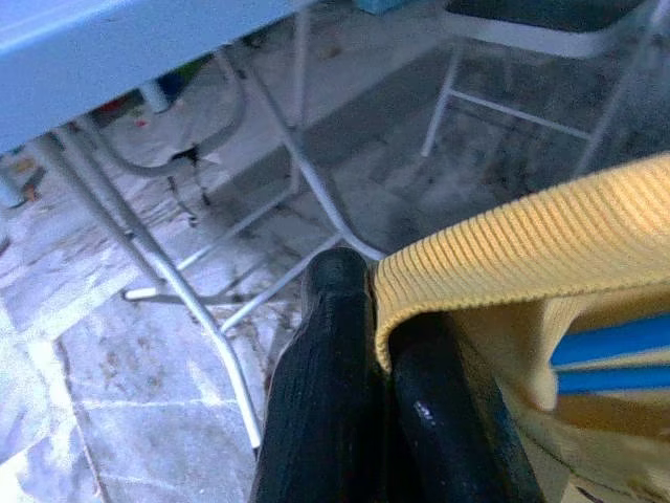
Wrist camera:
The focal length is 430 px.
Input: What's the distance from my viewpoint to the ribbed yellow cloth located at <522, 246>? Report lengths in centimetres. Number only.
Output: 6.1
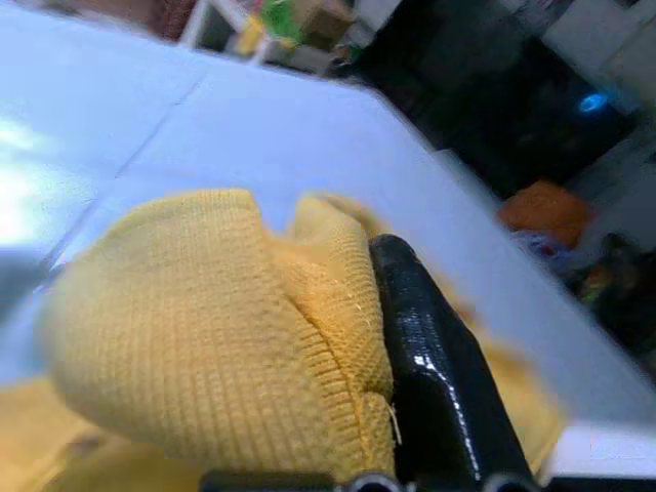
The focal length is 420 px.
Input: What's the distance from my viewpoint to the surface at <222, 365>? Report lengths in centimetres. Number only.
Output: 5.7
